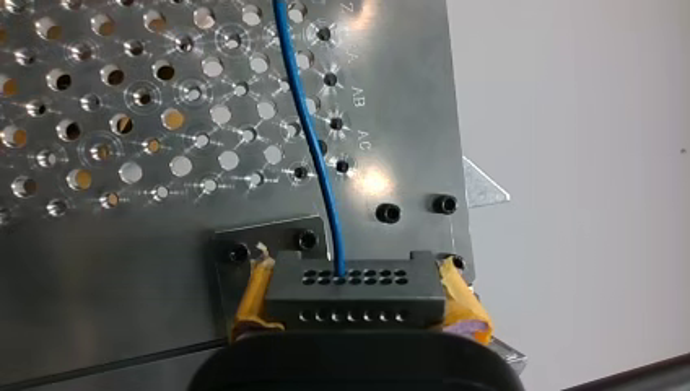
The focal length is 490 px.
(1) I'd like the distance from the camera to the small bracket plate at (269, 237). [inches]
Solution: 8.6 in
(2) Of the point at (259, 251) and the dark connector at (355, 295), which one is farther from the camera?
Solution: the point at (259, 251)
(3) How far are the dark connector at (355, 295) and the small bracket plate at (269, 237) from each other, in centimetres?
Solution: 11.4 cm
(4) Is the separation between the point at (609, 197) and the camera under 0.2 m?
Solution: no
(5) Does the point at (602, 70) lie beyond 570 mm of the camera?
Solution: no
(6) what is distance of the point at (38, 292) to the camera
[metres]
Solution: 0.201 m
